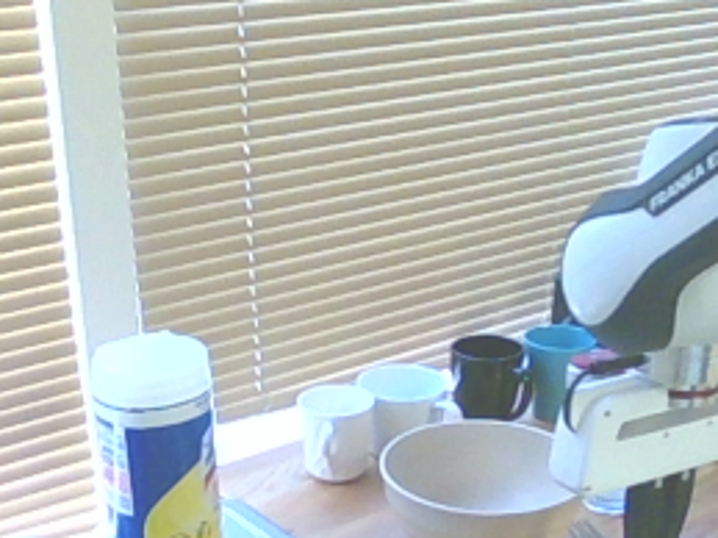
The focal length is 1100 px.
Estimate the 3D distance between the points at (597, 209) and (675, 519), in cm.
29.8
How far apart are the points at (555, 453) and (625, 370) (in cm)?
7.5
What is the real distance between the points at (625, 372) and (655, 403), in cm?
3.2
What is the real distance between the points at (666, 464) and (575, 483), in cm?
8.4
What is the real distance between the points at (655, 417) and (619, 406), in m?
0.042
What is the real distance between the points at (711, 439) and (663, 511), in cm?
6.3
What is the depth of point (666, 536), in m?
0.836
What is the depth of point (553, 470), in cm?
78.6
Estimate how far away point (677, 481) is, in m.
0.822
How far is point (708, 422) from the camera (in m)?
0.805
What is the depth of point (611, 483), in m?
0.781
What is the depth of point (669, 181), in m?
0.588
